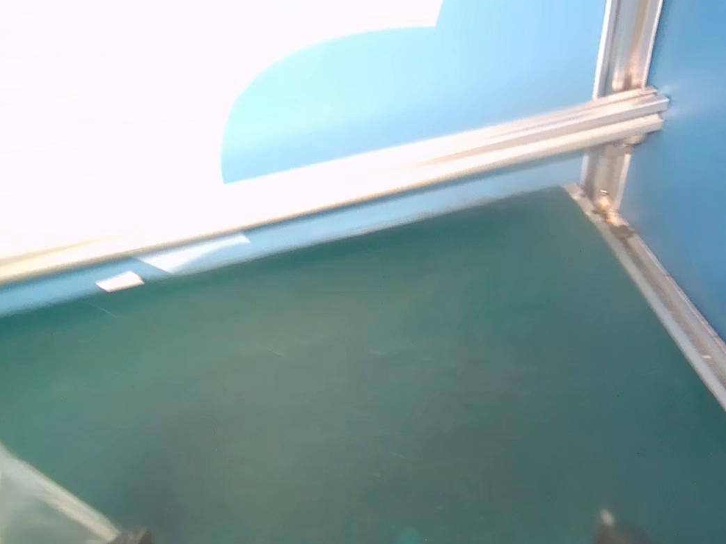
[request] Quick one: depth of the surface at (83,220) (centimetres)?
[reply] 52
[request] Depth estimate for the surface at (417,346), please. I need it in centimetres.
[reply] 42
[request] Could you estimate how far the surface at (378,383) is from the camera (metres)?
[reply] 0.40
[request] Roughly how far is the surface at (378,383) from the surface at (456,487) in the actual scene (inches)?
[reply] 4
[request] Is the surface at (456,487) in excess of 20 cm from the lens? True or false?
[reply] true
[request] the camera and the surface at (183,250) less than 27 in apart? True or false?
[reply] true
